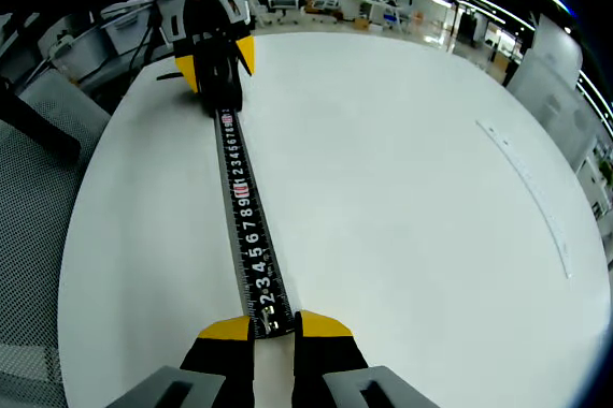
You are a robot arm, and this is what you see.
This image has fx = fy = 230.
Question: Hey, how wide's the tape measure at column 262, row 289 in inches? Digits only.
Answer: 1.0

